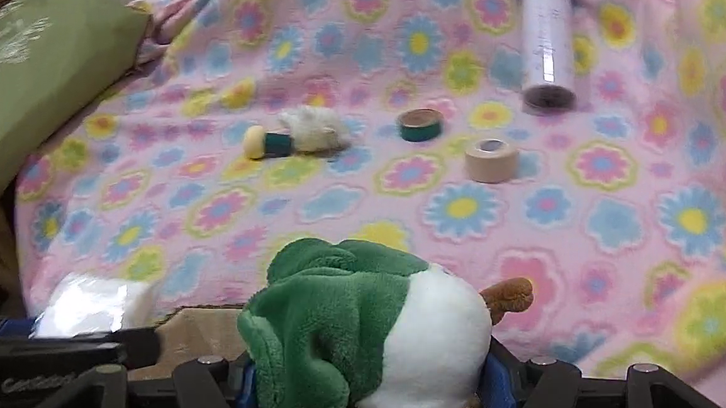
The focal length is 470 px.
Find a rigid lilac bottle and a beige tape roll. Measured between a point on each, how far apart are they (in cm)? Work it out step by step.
Rigid lilac bottle: pixel (547, 10), depth: about 48.4 cm
Beige tape roll: pixel (491, 160), depth: about 39.3 cm
Difference in the image plane: about 22.0 cm
Depth difference = 48.4 - 39.3 = 9.1 cm
Distance = sqrt(difference in the image plane^2 + depth difference^2) = sqrt(22.0^2 + 9.1^2) = 23.8 cm
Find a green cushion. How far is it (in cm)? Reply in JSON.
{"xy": [33, 75], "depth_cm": 49.6}
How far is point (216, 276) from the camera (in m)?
0.368
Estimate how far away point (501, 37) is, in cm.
52.5
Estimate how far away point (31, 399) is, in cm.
10.5
